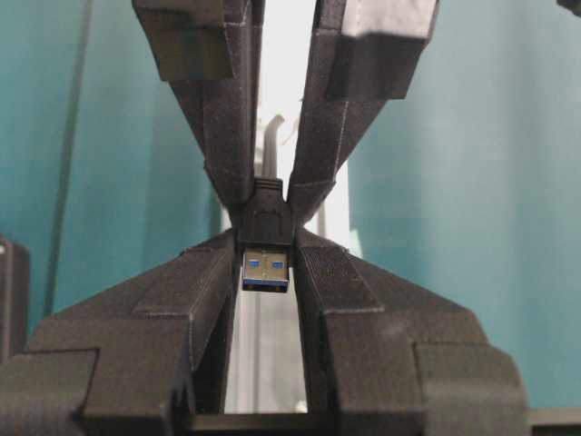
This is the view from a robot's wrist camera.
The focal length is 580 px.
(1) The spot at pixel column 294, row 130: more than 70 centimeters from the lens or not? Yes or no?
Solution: No.
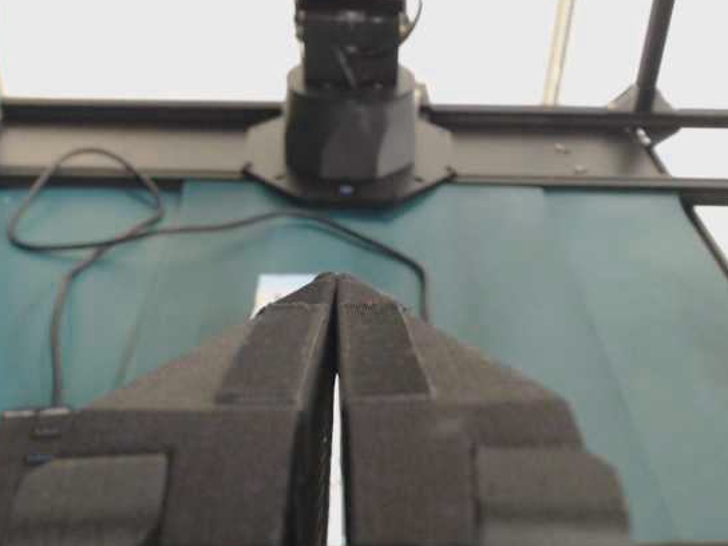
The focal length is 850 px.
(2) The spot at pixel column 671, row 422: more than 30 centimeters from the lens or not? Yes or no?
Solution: Yes.
